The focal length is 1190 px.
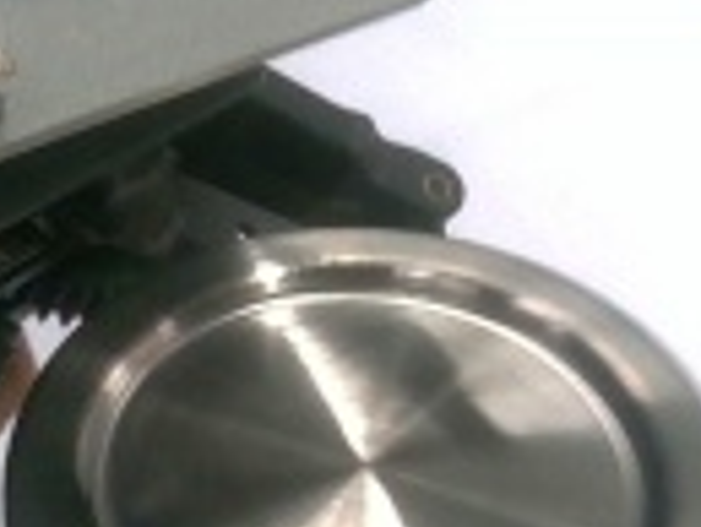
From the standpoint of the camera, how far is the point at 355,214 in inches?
6.90

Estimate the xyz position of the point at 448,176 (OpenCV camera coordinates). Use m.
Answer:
(0.014, -0.013, 0.181)

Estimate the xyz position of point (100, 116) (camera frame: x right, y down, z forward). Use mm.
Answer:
(-21, -12, 101)

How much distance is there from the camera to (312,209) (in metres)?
0.174

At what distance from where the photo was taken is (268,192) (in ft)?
0.567

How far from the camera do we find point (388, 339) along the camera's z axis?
12.8cm

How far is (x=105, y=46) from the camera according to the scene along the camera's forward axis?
0.332 feet

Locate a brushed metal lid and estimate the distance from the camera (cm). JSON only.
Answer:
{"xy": [377, 480], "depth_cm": 11.6}

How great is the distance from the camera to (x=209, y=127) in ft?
0.545

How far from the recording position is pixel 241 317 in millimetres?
129

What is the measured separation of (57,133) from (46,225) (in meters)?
0.047

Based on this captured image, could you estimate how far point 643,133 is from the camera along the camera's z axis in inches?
17.98
